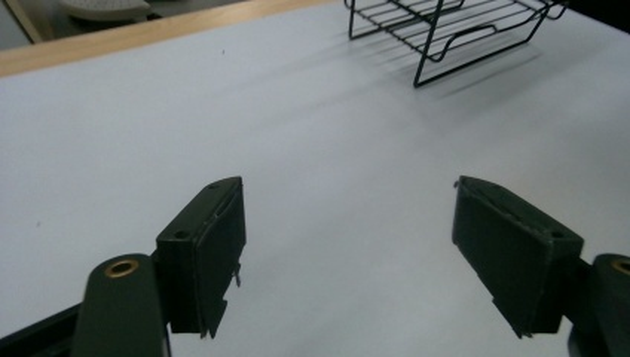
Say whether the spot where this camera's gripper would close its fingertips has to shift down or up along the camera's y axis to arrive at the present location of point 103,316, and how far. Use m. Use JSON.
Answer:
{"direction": "down", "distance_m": 0.016}

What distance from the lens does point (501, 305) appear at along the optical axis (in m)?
0.081

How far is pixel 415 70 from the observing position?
0.334 metres

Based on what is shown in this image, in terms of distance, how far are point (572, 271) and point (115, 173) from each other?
255 mm

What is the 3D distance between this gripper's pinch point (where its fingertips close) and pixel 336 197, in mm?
113

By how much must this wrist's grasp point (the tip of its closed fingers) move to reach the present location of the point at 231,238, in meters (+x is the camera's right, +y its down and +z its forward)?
(-0.033, 0.010, -0.025)

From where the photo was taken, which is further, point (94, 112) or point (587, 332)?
point (94, 112)

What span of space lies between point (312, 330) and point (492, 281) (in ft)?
0.365

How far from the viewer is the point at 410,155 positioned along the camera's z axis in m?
0.255

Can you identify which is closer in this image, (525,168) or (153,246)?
(153,246)

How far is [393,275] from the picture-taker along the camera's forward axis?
0.625 feet

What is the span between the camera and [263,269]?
189mm

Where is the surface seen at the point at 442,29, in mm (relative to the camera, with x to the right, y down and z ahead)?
(160, -185, 399)

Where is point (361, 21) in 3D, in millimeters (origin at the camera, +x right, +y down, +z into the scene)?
(60, -194, 399)

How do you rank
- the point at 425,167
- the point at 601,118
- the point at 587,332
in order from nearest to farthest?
the point at 587,332 < the point at 425,167 < the point at 601,118

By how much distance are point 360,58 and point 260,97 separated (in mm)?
123

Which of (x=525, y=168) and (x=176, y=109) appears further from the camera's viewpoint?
(x=176, y=109)

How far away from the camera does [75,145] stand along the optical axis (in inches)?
9.58

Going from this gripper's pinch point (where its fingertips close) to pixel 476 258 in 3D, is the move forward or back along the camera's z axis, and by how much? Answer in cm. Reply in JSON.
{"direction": "back", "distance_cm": 2.3}

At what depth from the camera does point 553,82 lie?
13.19 inches

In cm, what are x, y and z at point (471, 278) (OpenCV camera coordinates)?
(9.5, 6.1, 19.2)

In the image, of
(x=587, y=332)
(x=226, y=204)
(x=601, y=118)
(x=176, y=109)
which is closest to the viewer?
(x=587, y=332)

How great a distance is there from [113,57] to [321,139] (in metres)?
0.234

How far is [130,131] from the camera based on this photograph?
0.836 feet

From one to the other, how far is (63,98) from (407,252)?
30.9cm

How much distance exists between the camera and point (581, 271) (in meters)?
0.067

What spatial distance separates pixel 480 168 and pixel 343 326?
6.42 inches
